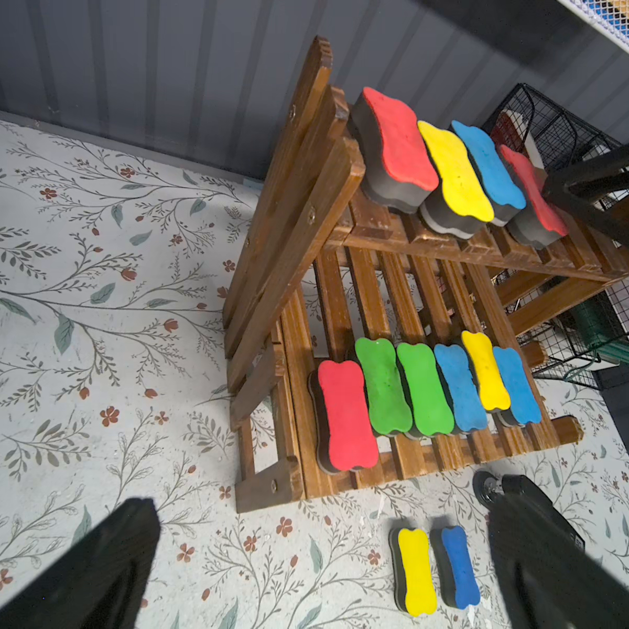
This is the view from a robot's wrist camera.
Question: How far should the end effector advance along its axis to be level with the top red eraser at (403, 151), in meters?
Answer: 0.13

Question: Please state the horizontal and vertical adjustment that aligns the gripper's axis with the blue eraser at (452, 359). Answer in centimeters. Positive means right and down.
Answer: 12, 8

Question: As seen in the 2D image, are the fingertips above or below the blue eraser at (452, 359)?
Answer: below

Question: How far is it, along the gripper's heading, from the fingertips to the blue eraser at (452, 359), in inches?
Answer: 8

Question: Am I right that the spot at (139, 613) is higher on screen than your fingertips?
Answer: no

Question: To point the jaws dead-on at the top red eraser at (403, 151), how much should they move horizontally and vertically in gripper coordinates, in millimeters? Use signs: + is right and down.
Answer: 44, -77

